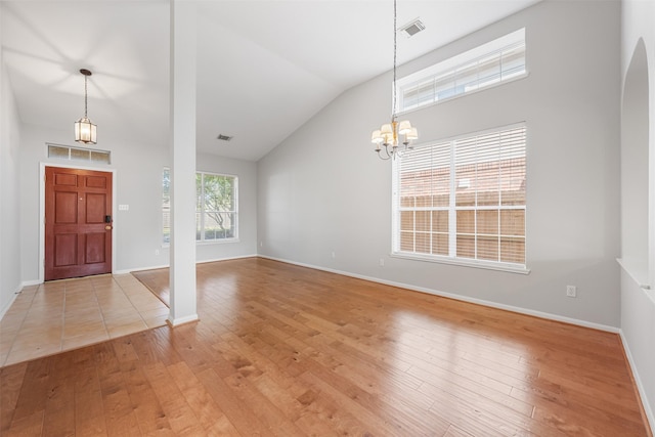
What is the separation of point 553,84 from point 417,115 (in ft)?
5.48

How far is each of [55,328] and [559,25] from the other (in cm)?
649

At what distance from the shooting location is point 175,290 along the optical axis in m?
2.88

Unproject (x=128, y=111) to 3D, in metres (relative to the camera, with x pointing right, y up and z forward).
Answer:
(-3.67, 1.98, 4.84)

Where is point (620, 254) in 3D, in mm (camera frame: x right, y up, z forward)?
(2938, -359, 2631)

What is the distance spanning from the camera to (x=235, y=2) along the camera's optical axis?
325 centimetres

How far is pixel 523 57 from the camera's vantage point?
336 centimetres

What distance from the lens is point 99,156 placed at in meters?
5.32

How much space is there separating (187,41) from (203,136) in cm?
346

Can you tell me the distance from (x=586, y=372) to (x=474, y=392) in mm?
1021

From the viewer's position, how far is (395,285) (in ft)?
14.6

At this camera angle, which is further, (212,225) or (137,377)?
(212,225)

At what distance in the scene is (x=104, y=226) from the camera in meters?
5.31

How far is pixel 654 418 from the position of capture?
57.8 inches

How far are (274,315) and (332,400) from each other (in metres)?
1.60

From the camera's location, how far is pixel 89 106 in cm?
456

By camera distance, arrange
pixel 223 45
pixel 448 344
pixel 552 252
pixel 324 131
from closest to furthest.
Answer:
pixel 448 344 < pixel 552 252 < pixel 223 45 < pixel 324 131

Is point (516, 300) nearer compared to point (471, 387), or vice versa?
point (471, 387)

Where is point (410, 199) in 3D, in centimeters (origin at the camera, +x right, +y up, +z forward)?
(140, 33, 439)

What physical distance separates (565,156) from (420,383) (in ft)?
9.69

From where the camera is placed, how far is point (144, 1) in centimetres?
304

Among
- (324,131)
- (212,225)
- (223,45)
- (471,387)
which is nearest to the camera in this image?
(471,387)

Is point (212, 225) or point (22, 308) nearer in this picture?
point (22, 308)
